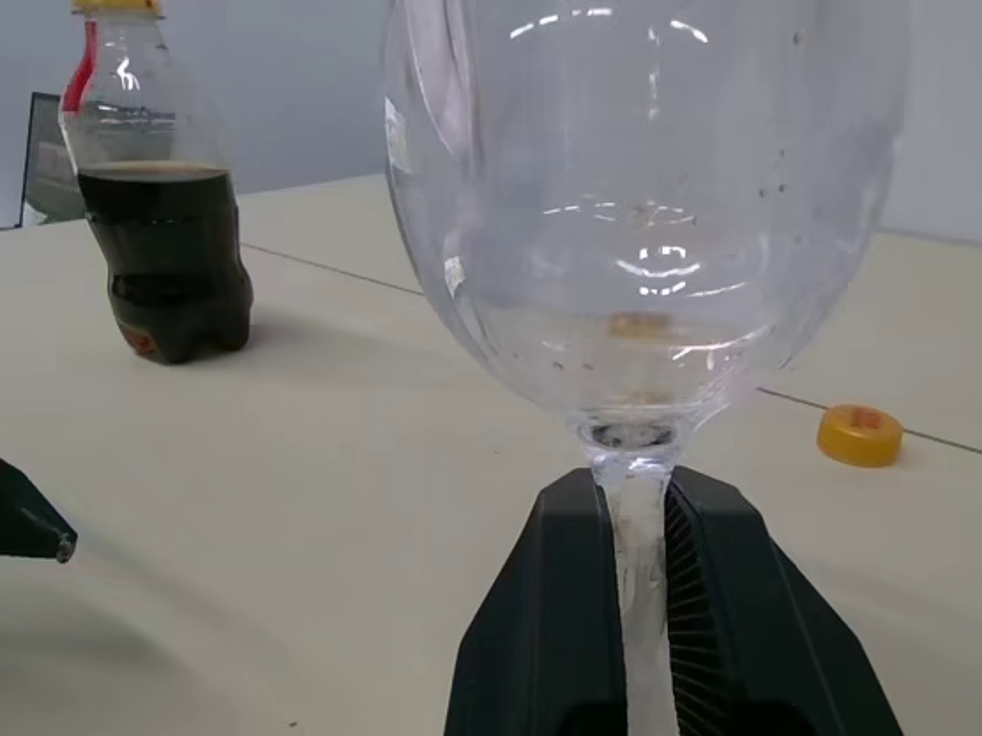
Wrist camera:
Give me the width of the drink located at (163, 219), please. Report lengths in inches.
2.1 in
In terms of distance to the camera, which is greater: the bottle located at (154, 177) or the small yellow cap located at (861, 436)?
the bottle
Tell me how long the drink located at (163, 219) is, end to end. Report lengths in inches.
3.3 in
Checking: how far is the drink located at (163, 219) from my camera right now? Report lengths in inches.
11.8 in
